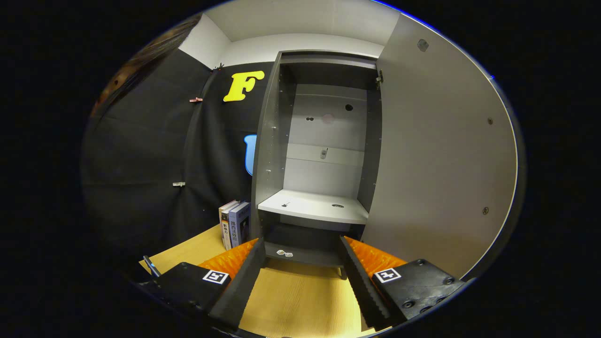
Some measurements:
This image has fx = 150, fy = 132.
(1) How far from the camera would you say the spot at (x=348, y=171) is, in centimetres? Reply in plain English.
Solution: From where the picture was taken, the spot at (x=348, y=171) is about 62.1 cm away.
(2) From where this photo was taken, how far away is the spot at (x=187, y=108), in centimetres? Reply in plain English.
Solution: The spot at (x=187, y=108) sits 74.7 cm from the camera.
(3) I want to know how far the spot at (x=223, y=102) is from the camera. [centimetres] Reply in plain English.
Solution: The z-distance from the camera to the spot at (x=223, y=102) is 82.2 cm.
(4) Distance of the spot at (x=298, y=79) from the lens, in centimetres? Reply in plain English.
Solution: Relative to the camera, the spot at (x=298, y=79) sits at a depth of 55.1 cm.
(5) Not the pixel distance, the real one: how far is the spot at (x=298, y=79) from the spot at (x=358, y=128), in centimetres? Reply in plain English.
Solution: The straight-line distance between the spot at (x=298, y=79) and the spot at (x=358, y=128) is 36.7 cm.
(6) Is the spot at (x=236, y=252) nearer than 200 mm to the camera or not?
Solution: yes
